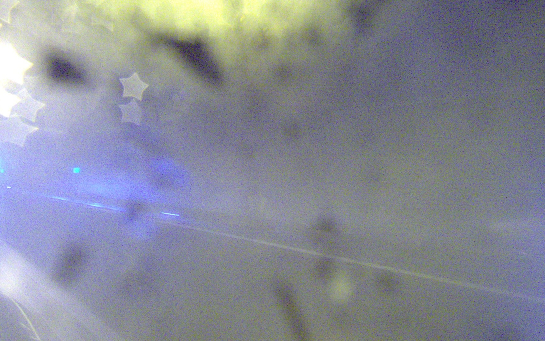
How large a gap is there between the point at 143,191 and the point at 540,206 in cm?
1253

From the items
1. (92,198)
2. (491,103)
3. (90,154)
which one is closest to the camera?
(491,103)

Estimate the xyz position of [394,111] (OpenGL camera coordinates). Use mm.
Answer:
(2428, 1139, -6166)

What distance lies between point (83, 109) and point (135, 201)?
6.79 meters

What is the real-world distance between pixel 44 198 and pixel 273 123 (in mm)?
15221

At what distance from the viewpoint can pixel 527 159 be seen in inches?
191

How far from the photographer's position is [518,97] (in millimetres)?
4860

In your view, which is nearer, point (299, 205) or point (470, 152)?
point (470, 152)

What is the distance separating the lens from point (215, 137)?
996 centimetres

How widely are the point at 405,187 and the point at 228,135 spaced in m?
5.47

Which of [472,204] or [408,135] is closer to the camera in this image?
[472,204]

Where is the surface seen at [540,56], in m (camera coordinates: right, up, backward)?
(4.07, 1.68, -4.68)

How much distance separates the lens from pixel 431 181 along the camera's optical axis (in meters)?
5.75

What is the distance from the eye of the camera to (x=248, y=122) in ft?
29.2

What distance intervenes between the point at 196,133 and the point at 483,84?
8236mm

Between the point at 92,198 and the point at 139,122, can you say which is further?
the point at 92,198

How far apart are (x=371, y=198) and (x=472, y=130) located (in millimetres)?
2149

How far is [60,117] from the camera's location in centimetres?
1869

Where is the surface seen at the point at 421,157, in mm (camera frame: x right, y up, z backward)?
(2820, 235, -5878)

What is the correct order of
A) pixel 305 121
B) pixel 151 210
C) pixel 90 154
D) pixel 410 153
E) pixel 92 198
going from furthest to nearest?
pixel 90 154, pixel 92 198, pixel 151 210, pixel 305 121, pixel 410 153

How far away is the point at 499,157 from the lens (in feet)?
16.7

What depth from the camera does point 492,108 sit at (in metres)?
5.13

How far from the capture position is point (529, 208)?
15.7 feet
